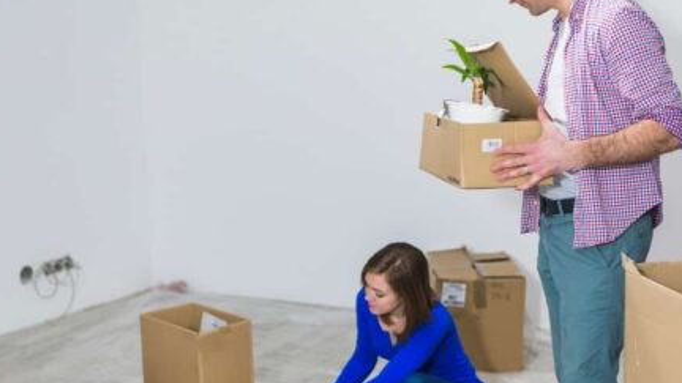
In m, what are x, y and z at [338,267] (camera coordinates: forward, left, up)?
(4.19, 0.01, -0.32)

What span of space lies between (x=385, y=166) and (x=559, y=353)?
6.81ft

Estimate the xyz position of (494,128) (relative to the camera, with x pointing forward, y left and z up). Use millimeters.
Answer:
(1901, -298, 122)

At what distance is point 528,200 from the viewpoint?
6.79ft

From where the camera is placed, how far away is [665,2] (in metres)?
3.30

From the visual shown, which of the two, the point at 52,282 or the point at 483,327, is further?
the point at 52,282

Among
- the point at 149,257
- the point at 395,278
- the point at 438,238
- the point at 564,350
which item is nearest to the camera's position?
the point at 564,350

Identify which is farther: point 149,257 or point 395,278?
point 149,257

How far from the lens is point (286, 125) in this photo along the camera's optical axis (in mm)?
4233

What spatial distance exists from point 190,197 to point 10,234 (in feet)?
2.84

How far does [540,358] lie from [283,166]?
1.44m

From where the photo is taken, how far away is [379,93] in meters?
3.97

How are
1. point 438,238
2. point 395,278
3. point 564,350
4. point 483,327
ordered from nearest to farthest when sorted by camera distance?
point 564,350 < point 395,278 < point 483,327 < point 438,238

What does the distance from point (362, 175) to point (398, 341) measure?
169 cm

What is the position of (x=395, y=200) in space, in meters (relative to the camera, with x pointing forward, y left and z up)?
(4.02, -0.22, -0.04)

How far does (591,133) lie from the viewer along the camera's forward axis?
5.97ft

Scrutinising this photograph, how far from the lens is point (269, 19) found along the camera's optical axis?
4201mm

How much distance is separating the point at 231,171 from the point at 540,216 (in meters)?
2.57

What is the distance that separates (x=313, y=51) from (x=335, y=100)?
0.22m

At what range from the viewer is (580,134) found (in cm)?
183

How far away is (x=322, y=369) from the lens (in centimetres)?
339

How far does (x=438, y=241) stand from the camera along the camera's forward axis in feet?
12.9

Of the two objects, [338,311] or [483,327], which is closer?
[483,327]
